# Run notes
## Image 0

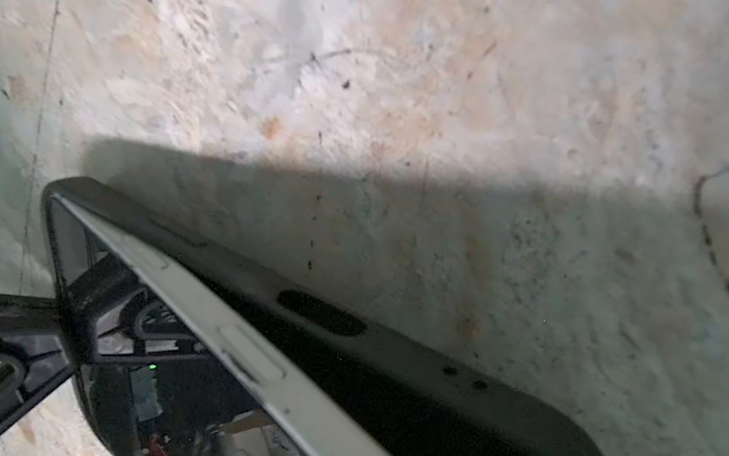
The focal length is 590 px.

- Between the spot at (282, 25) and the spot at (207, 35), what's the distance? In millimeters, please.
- Roughly 21 millimeters.
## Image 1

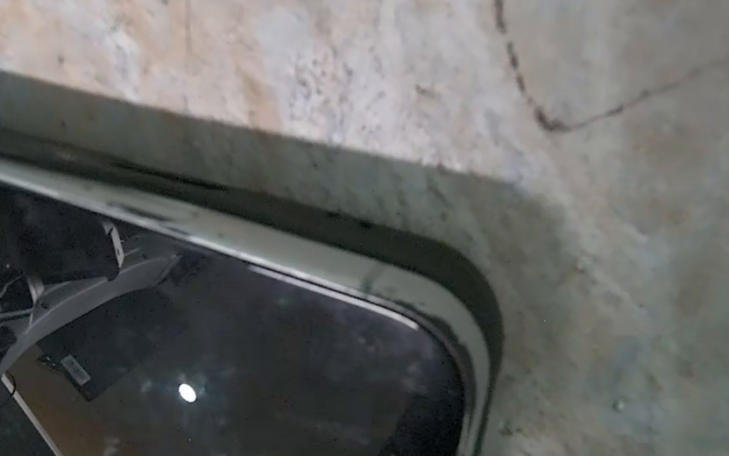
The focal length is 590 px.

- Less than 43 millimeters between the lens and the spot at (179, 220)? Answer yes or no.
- No.
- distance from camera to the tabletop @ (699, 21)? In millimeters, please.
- Maybe 66 millimeters.
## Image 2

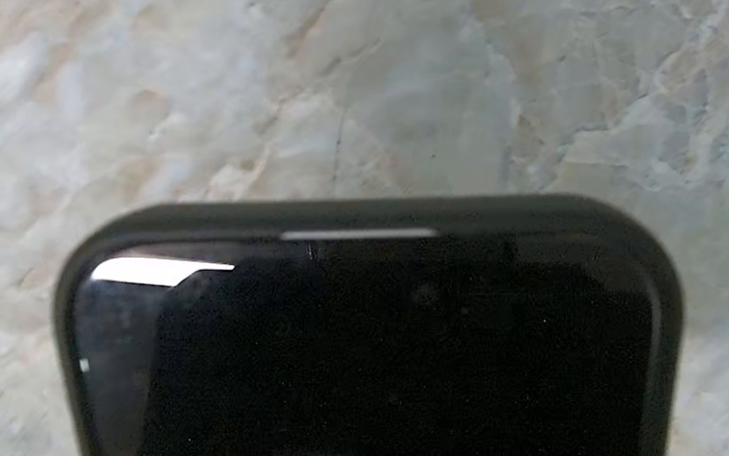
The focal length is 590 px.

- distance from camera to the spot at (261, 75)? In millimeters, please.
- About 162 millimeters.
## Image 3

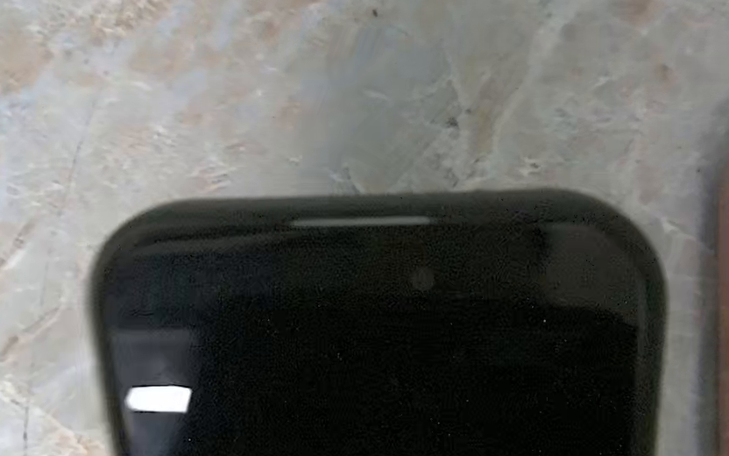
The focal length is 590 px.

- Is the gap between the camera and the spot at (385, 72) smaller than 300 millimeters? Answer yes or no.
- Yes.
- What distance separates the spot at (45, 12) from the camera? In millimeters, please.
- 141 millimeters from the camera.
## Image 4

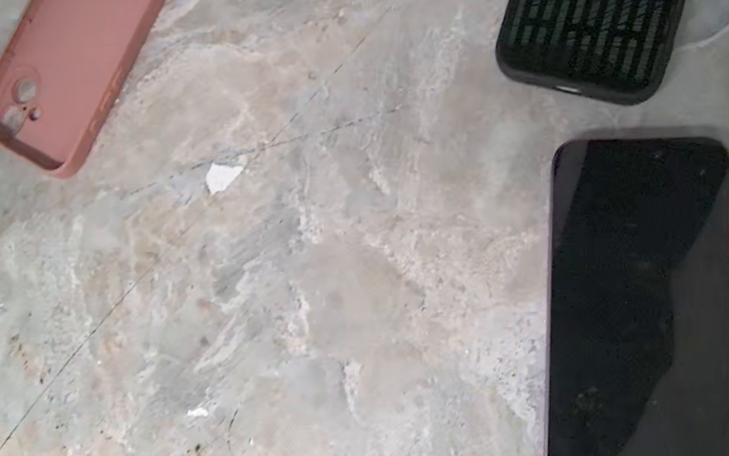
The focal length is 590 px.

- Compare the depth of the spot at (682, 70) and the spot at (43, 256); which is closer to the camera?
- That would be the spot at (682, 70).
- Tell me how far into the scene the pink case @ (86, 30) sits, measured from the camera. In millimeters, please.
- Somewhere near 351 millimeters.
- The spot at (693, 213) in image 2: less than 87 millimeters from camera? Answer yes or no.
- No.
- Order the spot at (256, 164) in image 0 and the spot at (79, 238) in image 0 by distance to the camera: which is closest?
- I'd say the spot at (256, 164) in image 0.
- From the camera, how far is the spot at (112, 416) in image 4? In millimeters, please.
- Depth: 303 millimeters.
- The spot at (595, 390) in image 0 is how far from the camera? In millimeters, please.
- I'd say 98 millimeters.
